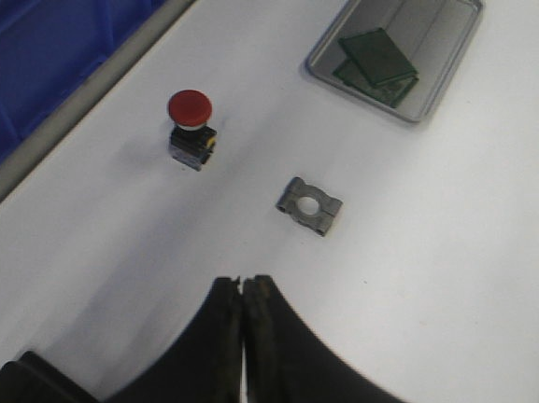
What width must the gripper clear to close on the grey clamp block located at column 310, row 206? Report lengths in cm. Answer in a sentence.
The grey clamp block located at column 310, row 206 is approximately 5.3 cm in width.

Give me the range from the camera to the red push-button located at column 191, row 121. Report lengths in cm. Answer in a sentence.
The red push-button located at column 191, row 121 lies at roughly 39.1 cm from the camera.

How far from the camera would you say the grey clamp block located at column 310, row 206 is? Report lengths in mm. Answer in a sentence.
In camera coordinates, the grey clamp block located at column 310, row 206 has a depth of 441 mm.

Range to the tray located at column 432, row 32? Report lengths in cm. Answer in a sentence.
The tray located at column 432, row 32 has a depth from the camera of 56.3 cm.

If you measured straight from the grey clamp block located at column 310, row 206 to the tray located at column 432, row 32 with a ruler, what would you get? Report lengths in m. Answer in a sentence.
The distance from the grey clamp block located at column 310, row 206 to the tray located at column 432, row 32 is 0.296 m.

